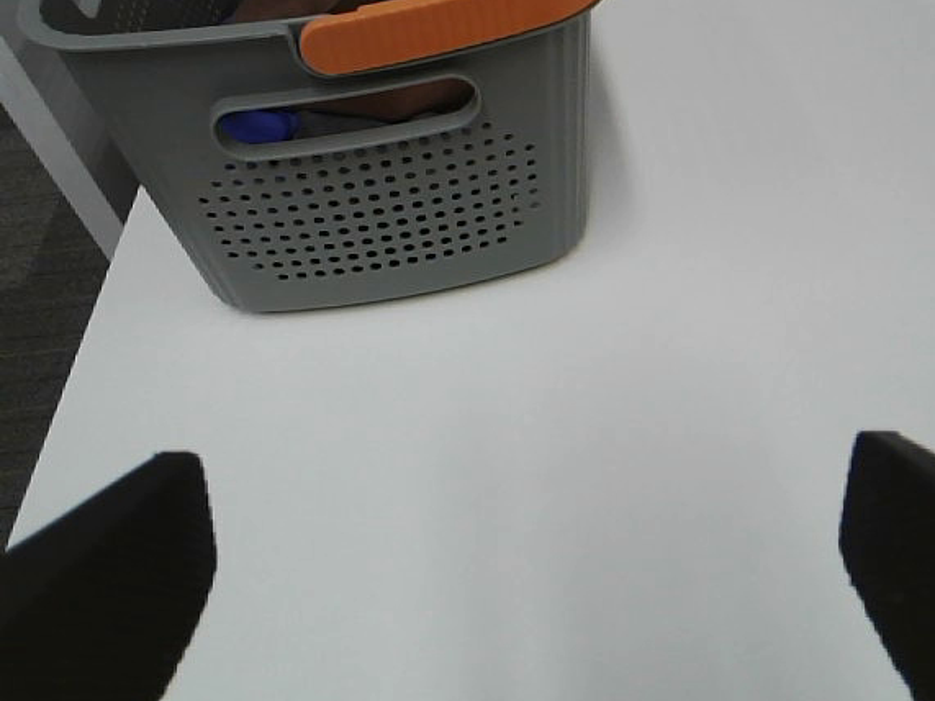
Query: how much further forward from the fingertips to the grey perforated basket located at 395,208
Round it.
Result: 31 cm
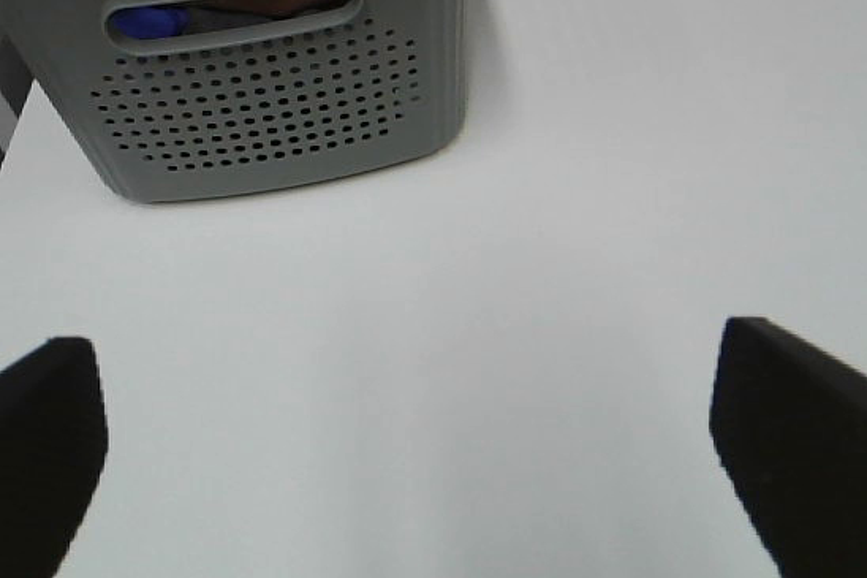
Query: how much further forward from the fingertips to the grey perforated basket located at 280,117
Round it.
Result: 31 cm
